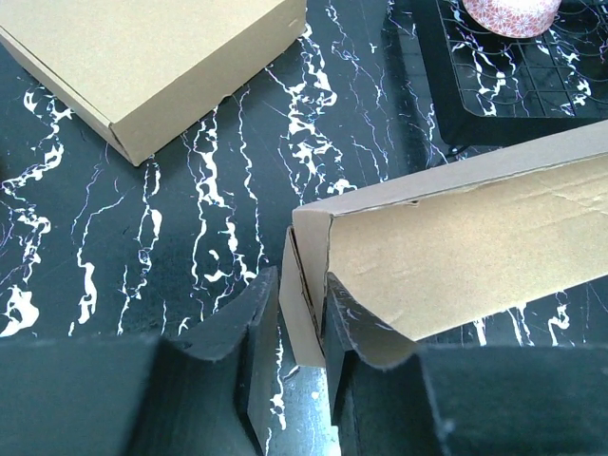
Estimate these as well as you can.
> I'm checking: the point at column 234, row 186 further than 0.1 metres from the camera?
yep
> depth of the point at column 231, row 100
(Unit: m)
0.401 metres
> So how far away from us is the point at column 424, row 70 in this picture? (Unit: m)
0.440 metres
> Which one is more in the foreground, the point at column 322, row 39 or the point at column 566, row 397?
the point at column 566, row 397
> Estimate how far from the lens the point at column 15, row 250 is. (Unit: m)
0.324 metres
> Distance between the point at column 234, row 186 and the point at column 312, row 427 please
(Unit: m)
0.226 metres
> Compute the depth of the point at column 312, row 427 in camera coordinates. (Unit: m)
0.294 metres
